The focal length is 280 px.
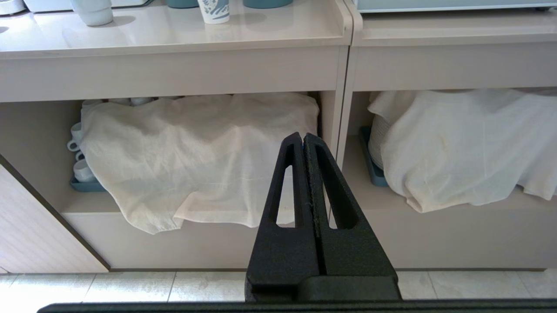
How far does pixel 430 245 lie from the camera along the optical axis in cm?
94.1

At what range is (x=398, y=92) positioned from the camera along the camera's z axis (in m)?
0.728

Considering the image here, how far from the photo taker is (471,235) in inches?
35.29

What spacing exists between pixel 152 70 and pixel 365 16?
42.0 cm

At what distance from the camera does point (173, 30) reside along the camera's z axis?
0.551 meters

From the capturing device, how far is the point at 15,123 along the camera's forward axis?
73.2cm

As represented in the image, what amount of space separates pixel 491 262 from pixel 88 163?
1.382 metres

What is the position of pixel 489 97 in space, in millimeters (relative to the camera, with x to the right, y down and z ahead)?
(509, -142, 686)

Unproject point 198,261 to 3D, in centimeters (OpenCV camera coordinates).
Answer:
(-30.2, 39.0, 104.4)

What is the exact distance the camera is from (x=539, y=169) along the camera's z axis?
0.786m

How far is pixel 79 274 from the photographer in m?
1.116

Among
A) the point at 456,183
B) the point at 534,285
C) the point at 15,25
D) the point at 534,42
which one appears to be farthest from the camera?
the point at 534,285

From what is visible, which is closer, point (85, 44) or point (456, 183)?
point (85, 44)

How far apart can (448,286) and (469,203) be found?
40.9cm

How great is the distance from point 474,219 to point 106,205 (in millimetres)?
1111

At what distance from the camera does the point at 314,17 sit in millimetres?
563

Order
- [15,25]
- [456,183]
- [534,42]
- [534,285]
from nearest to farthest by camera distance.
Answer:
[534,42]
[15,25]
[456,183]
[534,285]

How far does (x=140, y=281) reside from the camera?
1091 mm

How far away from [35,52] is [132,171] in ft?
1.307

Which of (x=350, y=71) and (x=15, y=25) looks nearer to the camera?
(x=350, y=71)

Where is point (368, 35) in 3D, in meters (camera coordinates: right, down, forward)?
(0.150, -0.205, 0.484)

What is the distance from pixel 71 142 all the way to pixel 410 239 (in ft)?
3.679

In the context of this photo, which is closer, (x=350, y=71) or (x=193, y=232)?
(x=350, y=71)
